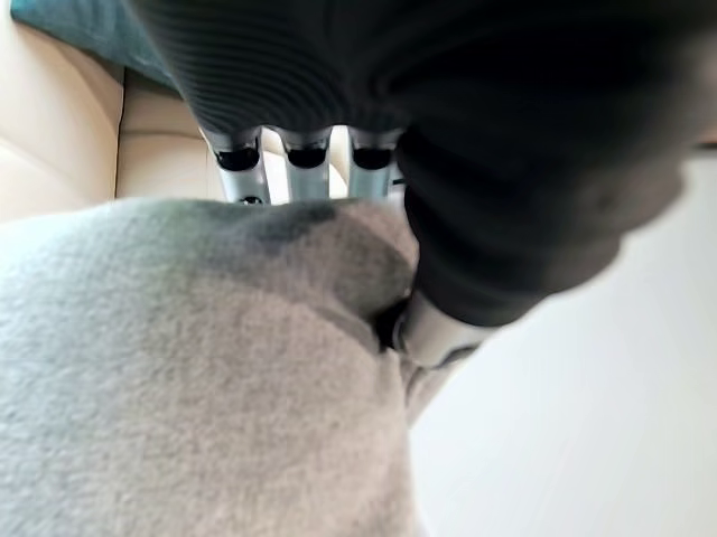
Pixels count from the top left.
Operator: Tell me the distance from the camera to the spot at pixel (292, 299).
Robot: 0.104 m.
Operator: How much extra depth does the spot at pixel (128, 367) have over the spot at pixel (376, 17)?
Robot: About 0.045 m.
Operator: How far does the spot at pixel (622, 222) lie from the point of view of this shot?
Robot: It's 0.054 m away.
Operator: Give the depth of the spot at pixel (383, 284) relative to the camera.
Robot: Maybe 0.112 m.
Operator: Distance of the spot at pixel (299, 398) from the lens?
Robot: Maybe 0.100 m.
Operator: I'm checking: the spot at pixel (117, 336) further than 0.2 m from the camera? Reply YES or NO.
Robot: NO
